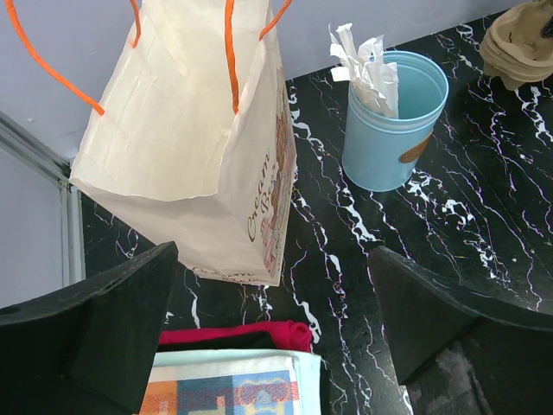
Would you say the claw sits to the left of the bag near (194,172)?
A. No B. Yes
A

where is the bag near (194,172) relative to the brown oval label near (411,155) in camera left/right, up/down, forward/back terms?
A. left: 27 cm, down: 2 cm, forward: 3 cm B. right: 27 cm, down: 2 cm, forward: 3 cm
A

